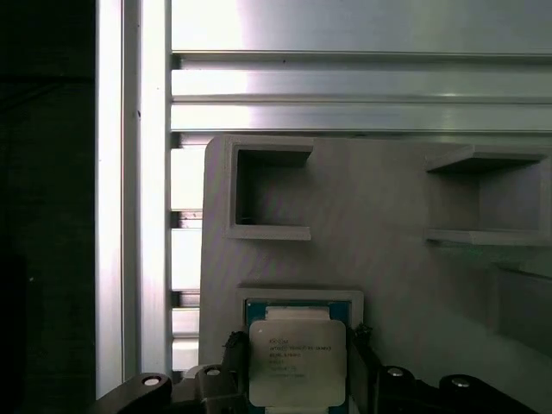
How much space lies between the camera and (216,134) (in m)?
0.174

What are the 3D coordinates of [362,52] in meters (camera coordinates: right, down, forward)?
(0.045, -0.082, 0.174)

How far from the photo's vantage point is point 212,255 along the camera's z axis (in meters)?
0.166

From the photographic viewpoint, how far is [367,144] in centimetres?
16.8

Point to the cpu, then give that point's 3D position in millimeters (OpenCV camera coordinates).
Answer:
[298, 362], at (10, 66, 148)

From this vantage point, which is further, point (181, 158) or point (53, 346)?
point (53, 346)

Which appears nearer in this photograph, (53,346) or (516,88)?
(516,88)

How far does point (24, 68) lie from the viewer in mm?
994

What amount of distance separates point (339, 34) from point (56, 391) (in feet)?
4.034

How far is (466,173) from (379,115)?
0.051 metres

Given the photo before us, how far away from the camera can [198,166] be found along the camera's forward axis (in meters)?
0.172

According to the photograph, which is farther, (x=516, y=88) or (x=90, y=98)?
(x=90, y=98)

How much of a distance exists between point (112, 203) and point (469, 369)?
7.69 inches

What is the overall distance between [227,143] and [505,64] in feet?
0.508

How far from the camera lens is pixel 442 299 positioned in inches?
6.57

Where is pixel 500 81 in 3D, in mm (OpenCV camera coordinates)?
(118, -68, 176)

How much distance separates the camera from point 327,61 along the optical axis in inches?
6.90

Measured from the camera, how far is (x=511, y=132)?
176 mm
